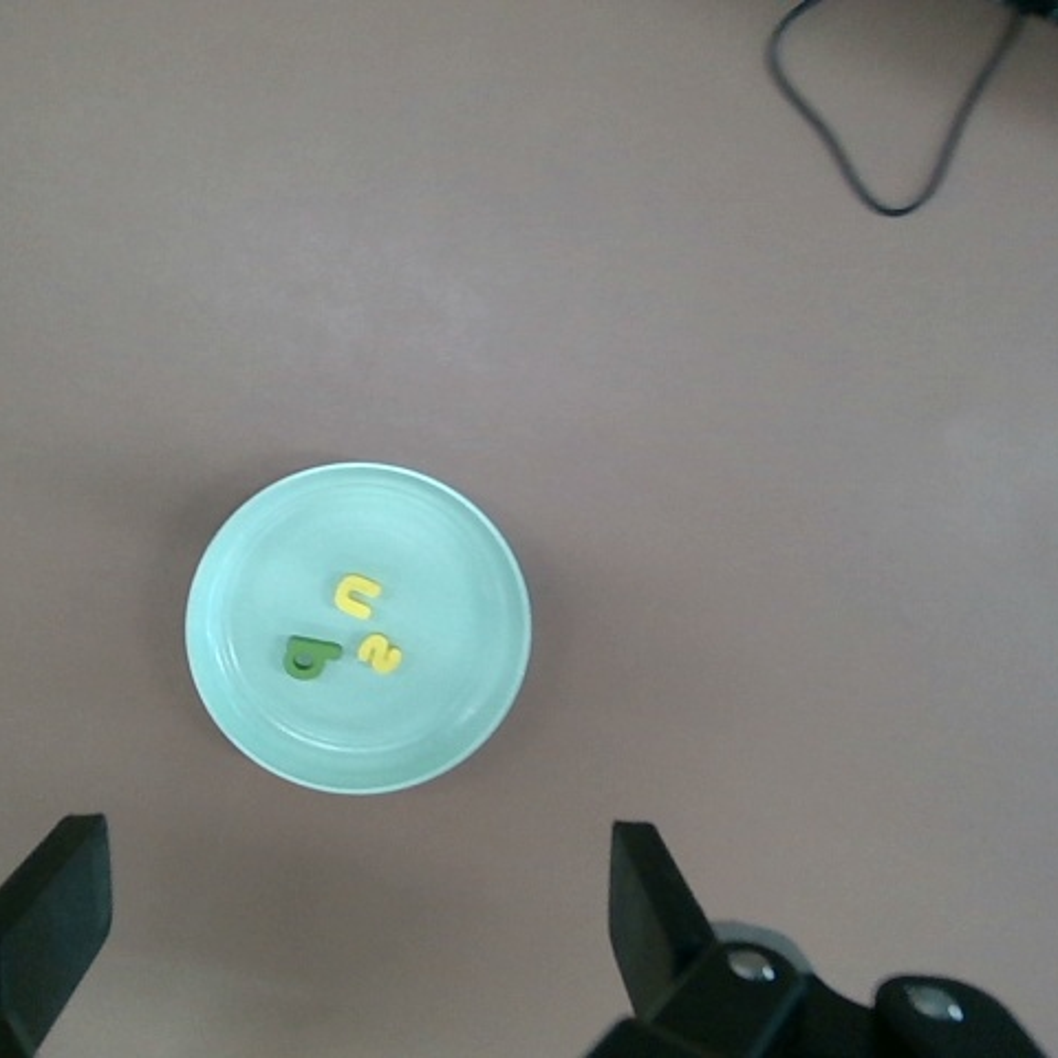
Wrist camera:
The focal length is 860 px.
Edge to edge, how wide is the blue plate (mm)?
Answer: 199 millimeters
